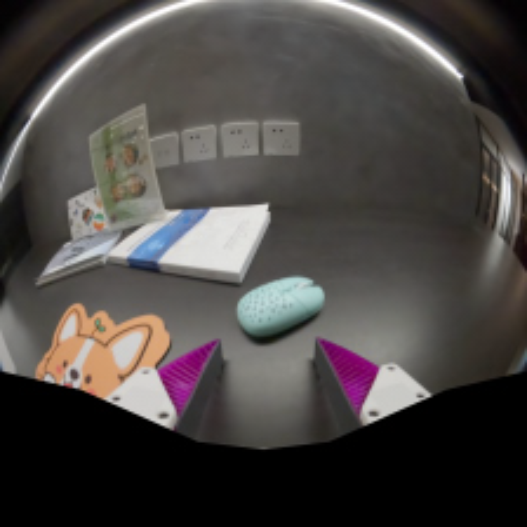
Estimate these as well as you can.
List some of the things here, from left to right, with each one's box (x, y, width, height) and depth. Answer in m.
- small booklet: [89, 106, 76, 125], 0.401 m
- white book: [108, 205, 163, 77], 0.345 m
- white wall power socket: [151, 132, 28, 37], 0.436 m
- white wall power socket: [181, 125, 35, 37], 0.440 m
- white wall power socket: [221, 122, 38, 36], 0.441 m
- light blue computer mouse: [238, 278, 87, 58], 0.212 m
- white wall power socket: [264, 120, 37, 35], 0.440 m

